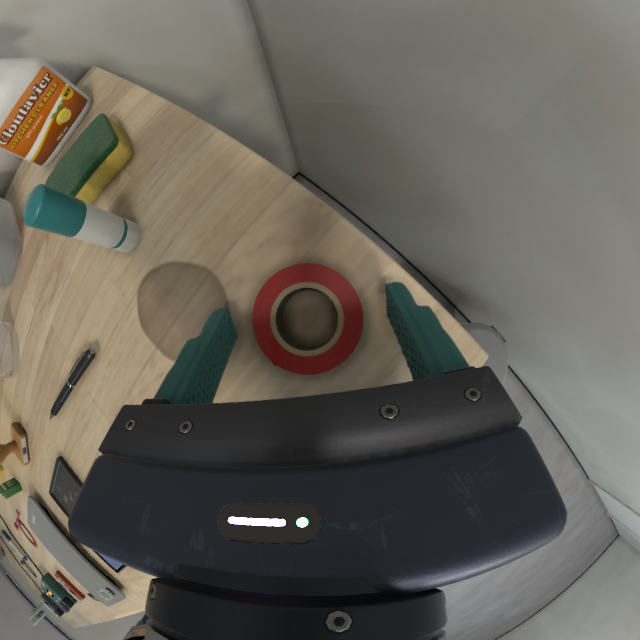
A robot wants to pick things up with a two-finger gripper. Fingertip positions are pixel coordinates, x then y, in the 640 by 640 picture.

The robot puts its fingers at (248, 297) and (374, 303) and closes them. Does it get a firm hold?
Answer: Yes

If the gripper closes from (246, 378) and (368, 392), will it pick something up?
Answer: No

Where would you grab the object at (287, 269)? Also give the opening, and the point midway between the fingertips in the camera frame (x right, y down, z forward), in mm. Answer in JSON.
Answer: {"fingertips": [[296, 250], [322, 387]], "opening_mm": 85, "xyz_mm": [-6, 0, 165]}

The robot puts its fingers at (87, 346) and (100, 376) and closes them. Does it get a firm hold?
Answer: No

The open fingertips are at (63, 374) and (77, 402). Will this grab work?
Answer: Yes

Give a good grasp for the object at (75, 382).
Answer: [[65, 373], [78, 400]]

